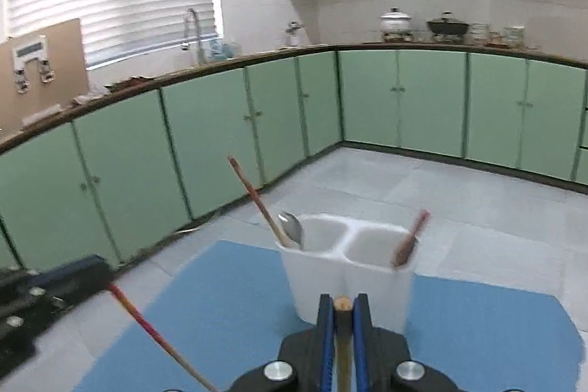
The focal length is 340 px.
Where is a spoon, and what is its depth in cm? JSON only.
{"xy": [292, 228], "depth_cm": 39.1}
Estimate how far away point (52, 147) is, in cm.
93.0
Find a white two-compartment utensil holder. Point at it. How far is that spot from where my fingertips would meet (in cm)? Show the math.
Where the fingertips would meet: pixel (345, 316), depth ≈ 12.9 cm
White two-compartment utensil holder: pixel (349, 272), depth ≈ 34.0 cm
Forward = object depth − fingertip depth = 34.0 − 12.9 = 21.1 cm
Right of the fingertips ≈ 0.5 cm
Down from the fingertips ≈ 1.4 cm
Distance = √(forward² + right² + down²) = √(21.1² + 0.5² + 1.4²) = 21.2 cm
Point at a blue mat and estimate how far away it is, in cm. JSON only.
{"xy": [481, 347], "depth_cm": 36.6}
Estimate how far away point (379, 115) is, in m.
2.288
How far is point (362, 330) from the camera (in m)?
0.101
